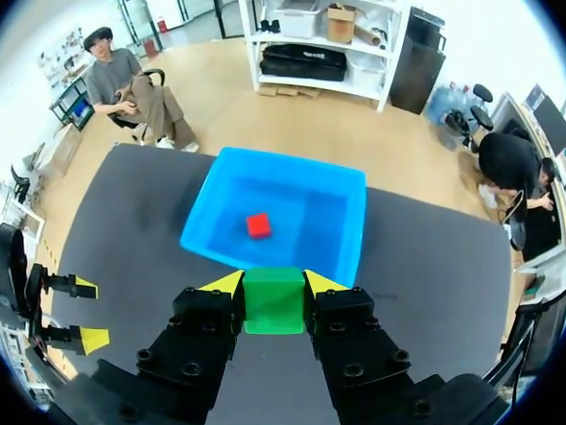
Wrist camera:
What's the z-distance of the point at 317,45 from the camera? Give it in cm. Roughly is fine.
131
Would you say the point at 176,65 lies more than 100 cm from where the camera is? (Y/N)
Y
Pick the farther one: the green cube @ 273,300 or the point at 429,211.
point at 429,211
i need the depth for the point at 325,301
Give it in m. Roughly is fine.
0.08
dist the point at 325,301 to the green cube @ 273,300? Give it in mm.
29
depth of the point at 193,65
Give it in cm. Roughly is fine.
194
